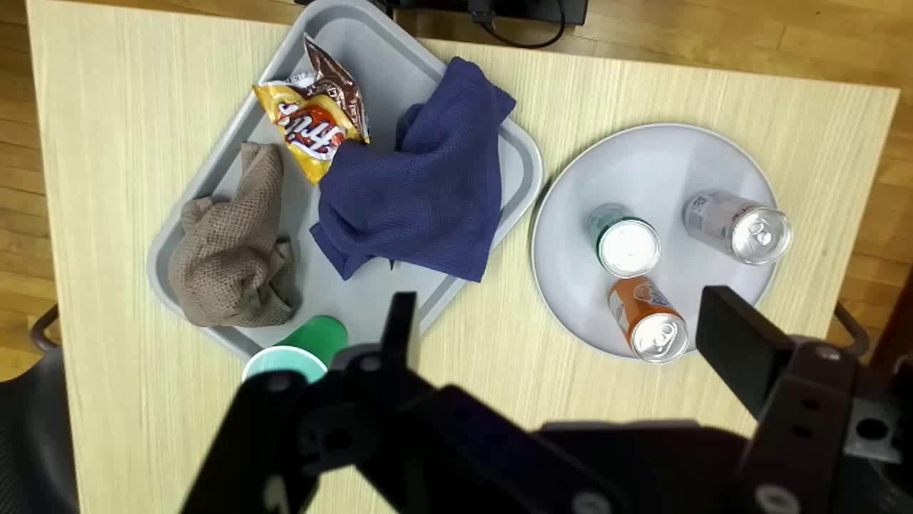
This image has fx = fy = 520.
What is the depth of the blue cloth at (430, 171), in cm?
54.5
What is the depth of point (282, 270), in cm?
59.3
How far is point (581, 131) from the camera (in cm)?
55.3
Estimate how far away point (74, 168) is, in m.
0.59
